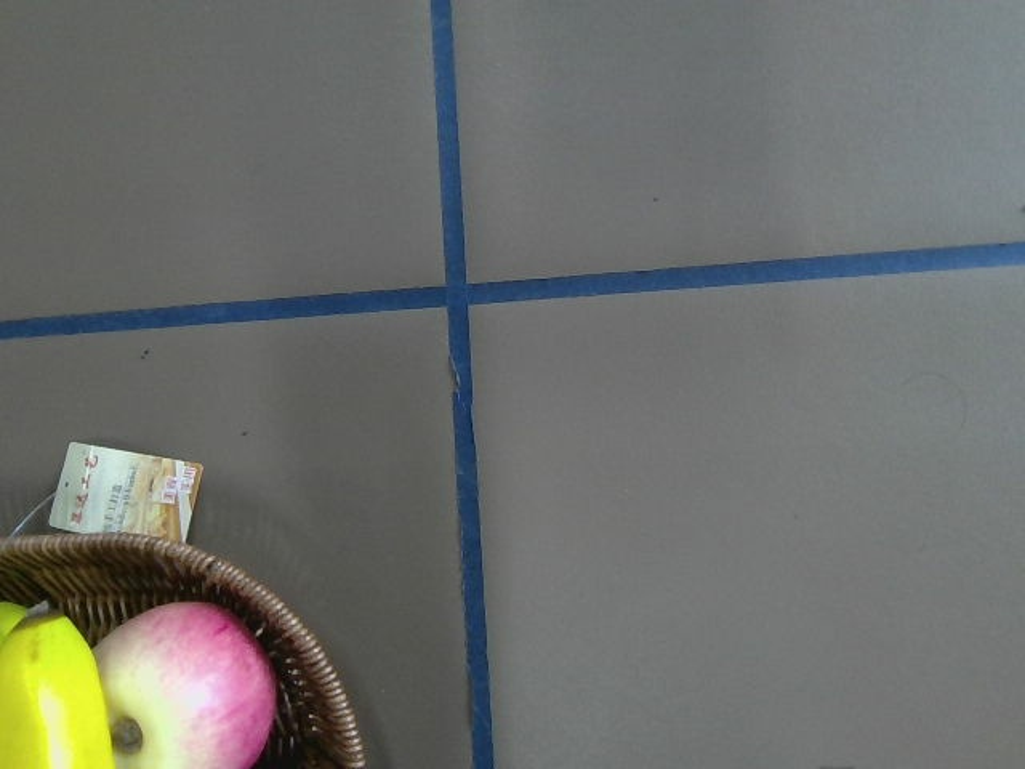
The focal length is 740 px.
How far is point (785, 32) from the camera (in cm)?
34.3
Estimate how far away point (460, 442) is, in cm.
35.8
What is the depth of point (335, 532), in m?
0.36
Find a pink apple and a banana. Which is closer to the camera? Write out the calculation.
Pink apple: at (186, 676), depth ≈ 29.5 cm
Banana: at (52, 696), depth ≈ 26.3 cm
Depths: 26.3 < 29.5
Closer to the camera: banana
